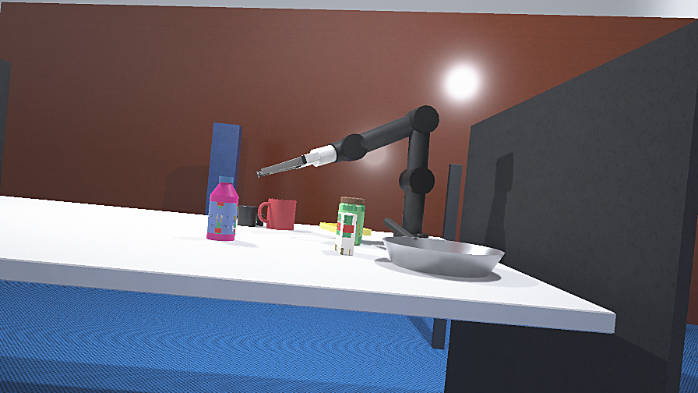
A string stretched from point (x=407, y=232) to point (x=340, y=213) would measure 0.18 m.
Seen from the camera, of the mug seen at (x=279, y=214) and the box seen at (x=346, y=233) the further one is the mug.
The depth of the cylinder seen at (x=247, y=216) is 1.30 m.
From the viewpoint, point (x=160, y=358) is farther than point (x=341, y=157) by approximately 0.63 m.
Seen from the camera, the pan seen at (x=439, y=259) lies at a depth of 0.76 m.
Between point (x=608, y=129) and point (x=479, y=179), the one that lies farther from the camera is point (x=479, y=179).
